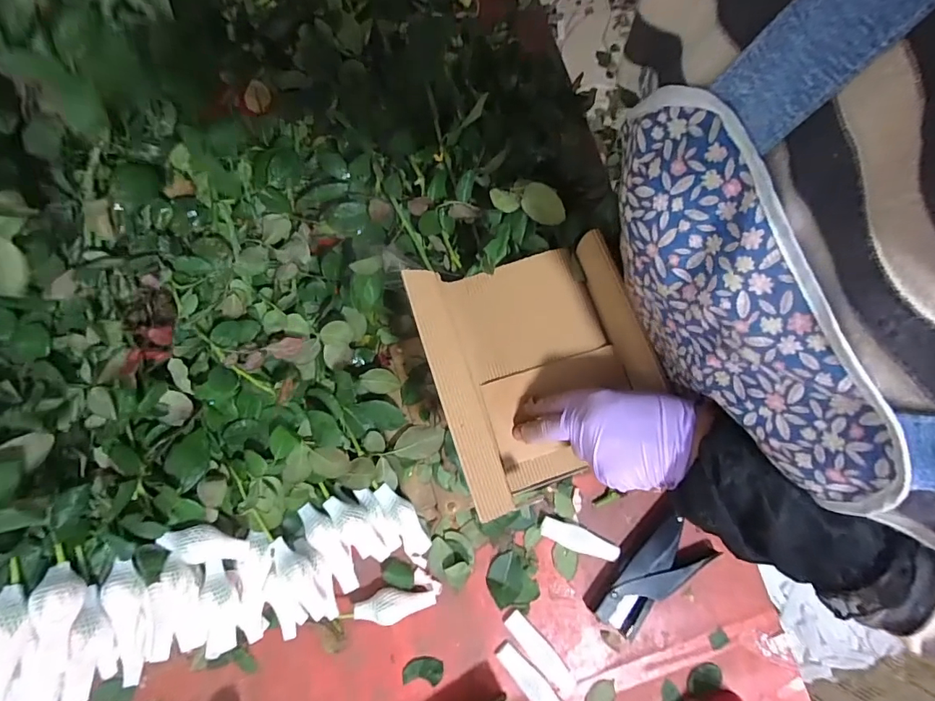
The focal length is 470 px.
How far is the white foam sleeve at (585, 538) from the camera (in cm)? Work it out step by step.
Edge pixels: (541, 523), (619, 557)
True span: about 9.5 cm
Apparent span = sqrt((619 - 541)^2 + (557 - 523)^2) = 85 px
Distance from the camera = focal length * true span / apparent span = 470 * 9.5 / 85 = 52.5 cm
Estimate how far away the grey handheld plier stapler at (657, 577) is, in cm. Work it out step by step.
Edge pixels: (684, 522), (596, 618)
True span: about 14.1 cm
Apparent span = sqrt((684 - 596)^2 + (618 - 522)^2) = 130 px
Distance from the camera = focal length * true span / apparent span = 470 * 14.1 / 130 = 51.0 cm
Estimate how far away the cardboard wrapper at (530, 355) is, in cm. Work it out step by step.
Edge pixels: (407, 269), (490, 521)
True span: about 23.8 cm
Apparent span = sqrt((490 - 407)^2 + (521 - 269)^2) = 265 px
Distance from the camera = focal length * true span / apparent span = 470 * 23.8 / 265 = 42.2 cm
